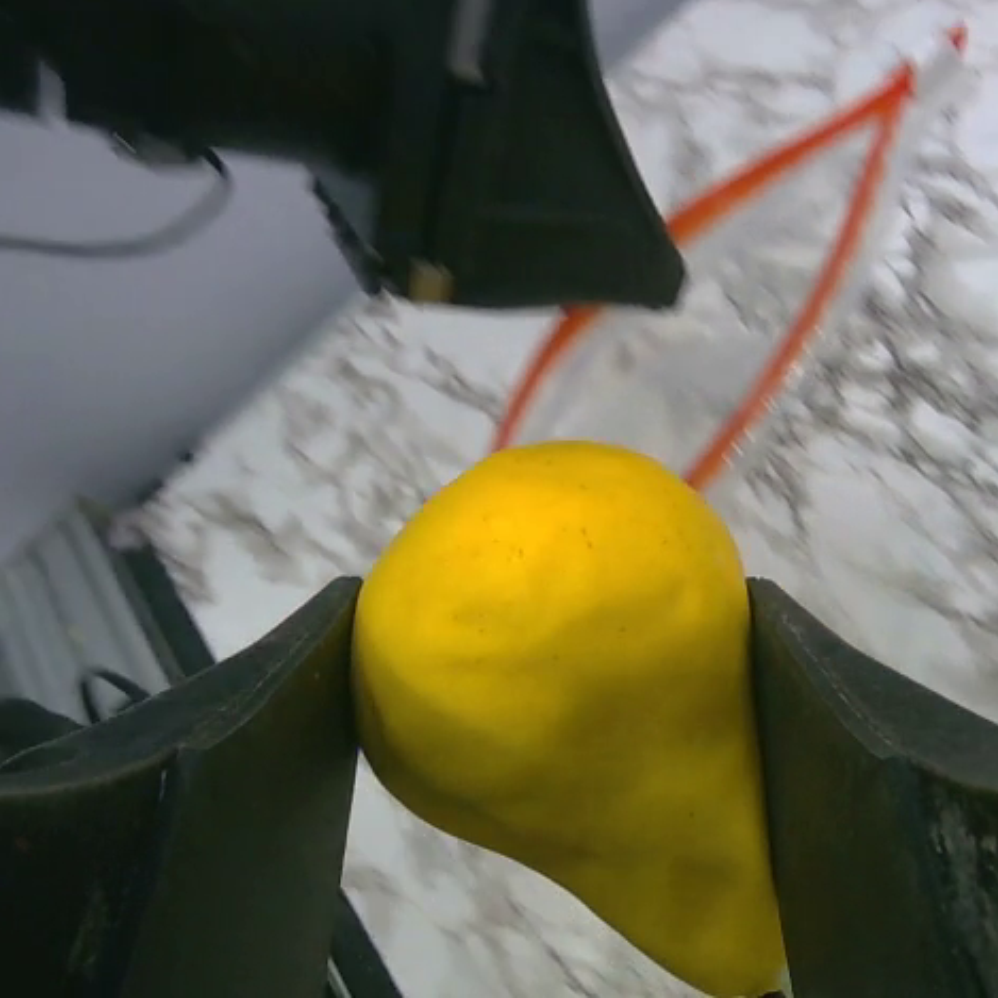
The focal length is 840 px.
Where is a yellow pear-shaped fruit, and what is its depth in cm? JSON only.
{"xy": [554, 630], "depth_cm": 11.1}
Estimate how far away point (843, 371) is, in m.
0.445
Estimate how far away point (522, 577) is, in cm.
11.3
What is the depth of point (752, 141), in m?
0.550
